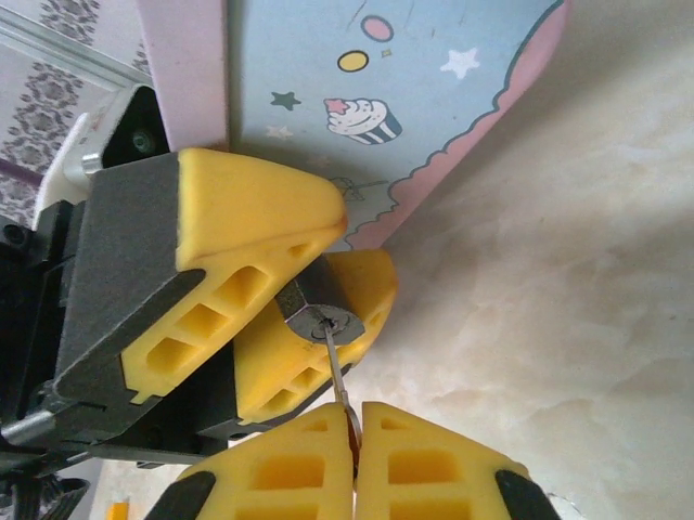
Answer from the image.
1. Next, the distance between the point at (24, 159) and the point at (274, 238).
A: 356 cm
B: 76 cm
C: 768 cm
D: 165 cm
B
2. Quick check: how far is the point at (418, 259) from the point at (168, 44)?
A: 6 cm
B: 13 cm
B
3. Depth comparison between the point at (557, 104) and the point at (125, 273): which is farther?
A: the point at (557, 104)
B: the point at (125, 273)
A
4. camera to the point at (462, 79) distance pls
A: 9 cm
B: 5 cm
A
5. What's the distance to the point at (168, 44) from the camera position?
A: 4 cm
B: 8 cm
B
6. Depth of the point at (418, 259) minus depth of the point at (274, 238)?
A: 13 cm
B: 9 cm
B
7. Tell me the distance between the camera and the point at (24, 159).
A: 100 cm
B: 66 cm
B
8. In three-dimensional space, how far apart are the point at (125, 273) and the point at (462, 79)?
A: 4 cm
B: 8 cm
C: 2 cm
B
